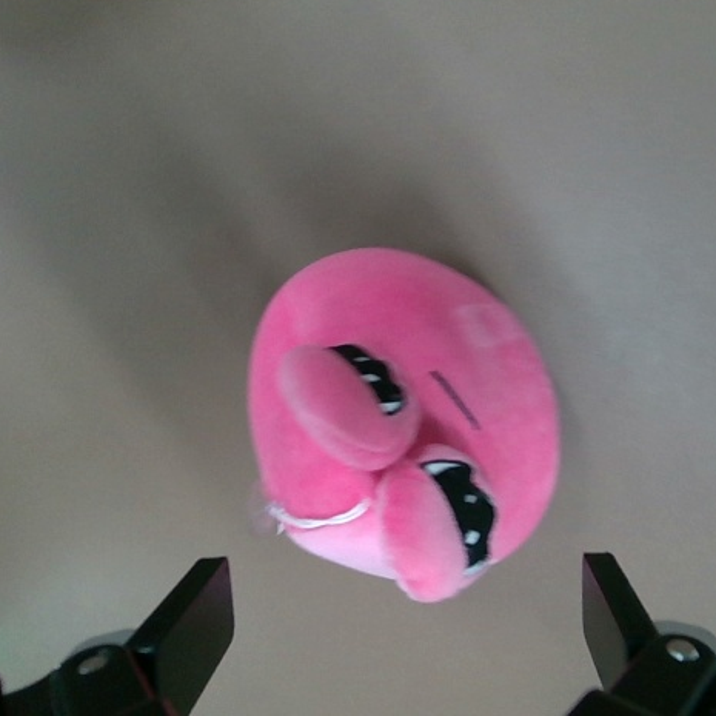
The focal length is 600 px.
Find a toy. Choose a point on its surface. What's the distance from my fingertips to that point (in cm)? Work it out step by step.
Where the fingertips would meet: pixel (407, 565), depth: about 16.4 cm
Toy: pixel (404, 404), depth: about 23.8 cm
Ahead = object depth - fingertip depth = 23.8 - 16.4 = 7.4 cm
Right of the fingertips: about -0.6 cm
Down from the fingertips: about -3.8 cm
Total distance = sqrt(ahead^2 + right^2 + down^2) = sqrt(7.4^2 + (-0.6)^2 + (-3.8)^2) = 8.3 cm
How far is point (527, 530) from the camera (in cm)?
31.9
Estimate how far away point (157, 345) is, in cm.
41.5
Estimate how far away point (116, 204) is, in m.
0.402
